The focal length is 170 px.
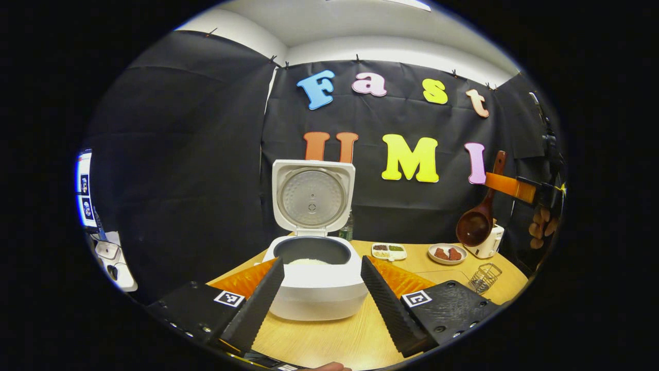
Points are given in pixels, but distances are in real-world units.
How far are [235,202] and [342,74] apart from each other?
117.3 centimetres

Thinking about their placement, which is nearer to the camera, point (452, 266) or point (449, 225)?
point (452, 266)

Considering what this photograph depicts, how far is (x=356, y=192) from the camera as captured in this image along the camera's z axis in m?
0.905

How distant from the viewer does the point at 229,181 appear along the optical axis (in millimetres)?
765

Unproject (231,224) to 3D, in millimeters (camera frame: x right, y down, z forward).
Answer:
(-553, 231, 785)

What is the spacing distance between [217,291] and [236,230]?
90.9 centimetres

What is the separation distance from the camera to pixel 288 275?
0.244 metres

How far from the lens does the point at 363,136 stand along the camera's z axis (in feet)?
2.915

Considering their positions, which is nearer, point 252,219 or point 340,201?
point 340,201

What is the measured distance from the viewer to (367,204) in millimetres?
892

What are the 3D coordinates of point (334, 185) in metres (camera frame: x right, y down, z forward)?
(0.013, -0.009, 0.470)

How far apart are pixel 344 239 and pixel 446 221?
28.07 inches

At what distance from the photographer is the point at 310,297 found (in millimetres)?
223

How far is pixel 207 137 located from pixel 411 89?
4.064 ft

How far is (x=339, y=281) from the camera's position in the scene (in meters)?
0.240

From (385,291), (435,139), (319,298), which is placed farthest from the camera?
(435,139)

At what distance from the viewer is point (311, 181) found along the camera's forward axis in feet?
1.498

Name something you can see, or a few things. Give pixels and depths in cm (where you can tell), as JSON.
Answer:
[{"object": "small condiment tray", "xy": [388, 251], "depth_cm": 66.2}, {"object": "wooden spoon", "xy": [474, 226]}, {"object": "white rice cooker", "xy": [314, 293], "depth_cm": 22.2}, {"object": "monitor", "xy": [84, 188]}, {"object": "wire chopstick holder", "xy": [484, 277]}]
